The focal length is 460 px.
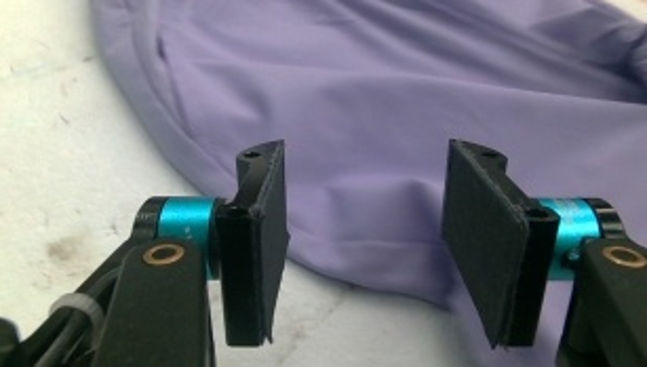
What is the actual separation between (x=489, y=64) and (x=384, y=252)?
0.489 feet

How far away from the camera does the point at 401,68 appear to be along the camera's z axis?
235mm

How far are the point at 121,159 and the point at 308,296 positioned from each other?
0.086m

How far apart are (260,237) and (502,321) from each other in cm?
4.7

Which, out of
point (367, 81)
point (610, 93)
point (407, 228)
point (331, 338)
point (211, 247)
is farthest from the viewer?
point (610, 93)

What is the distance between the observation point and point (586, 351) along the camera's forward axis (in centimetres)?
7.5

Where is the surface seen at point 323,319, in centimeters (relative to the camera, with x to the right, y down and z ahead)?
(0.0, 4.3, 14.4)

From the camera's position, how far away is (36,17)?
0.215 m

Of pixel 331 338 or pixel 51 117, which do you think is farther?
pixel 51 117

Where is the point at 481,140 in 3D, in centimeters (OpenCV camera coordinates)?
(7.0, -1.9, 20.2)

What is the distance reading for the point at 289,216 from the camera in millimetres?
164

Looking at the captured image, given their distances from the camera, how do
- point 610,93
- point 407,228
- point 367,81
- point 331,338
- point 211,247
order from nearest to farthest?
point 211,247, point 331,338, point 407,228, point 367,81, point 610,93

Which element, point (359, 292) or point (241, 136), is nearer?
point (359, 292)

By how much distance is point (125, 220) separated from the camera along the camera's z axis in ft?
0.503

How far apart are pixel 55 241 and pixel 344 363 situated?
0.097 m

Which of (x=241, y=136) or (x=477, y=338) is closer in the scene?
(x=477, y=338)

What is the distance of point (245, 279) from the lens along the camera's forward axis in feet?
0.268

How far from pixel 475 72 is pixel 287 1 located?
0.366ft

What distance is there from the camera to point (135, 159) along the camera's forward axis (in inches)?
6.73

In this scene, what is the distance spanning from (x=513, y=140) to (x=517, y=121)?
10mm

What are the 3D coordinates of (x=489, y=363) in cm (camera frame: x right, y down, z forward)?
(5.0, 5.4, 13.7)

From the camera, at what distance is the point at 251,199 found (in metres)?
0.082

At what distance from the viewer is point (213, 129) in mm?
180
